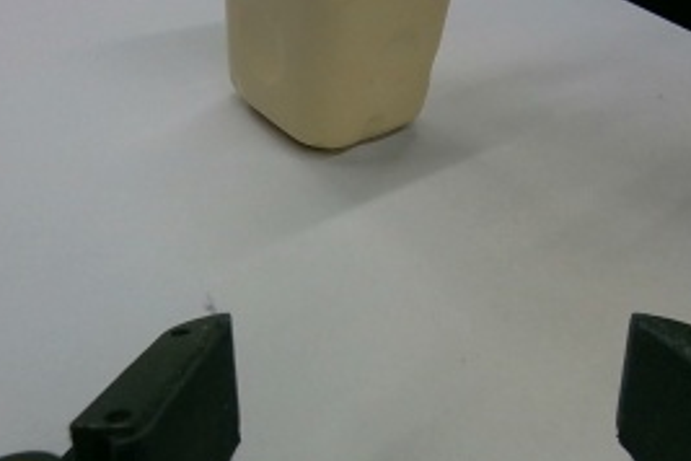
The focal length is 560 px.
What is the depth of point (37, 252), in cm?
20.7
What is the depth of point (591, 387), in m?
0.209
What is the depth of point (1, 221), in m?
0.215
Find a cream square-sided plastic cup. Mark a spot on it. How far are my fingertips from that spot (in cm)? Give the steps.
Where the fingertips would meet: pixel (430, 345), depth: about 11.4 cm
Cream square-sided plastic cup: pixel (332, 55), depth: about 23.3 cm
Forward = object depth - fingertip depth = 23.3 - 11.4 = 11.9 cm
Right of the fingertips: about -3.1 cm
Down from the fingertips: about -11.3 cm
Distance = sqrt(forward^2 + right^2 + down^2) = sqrt(11.9^2 + (-3.1)^2 + (-11.3)^2) = 16.7 cm
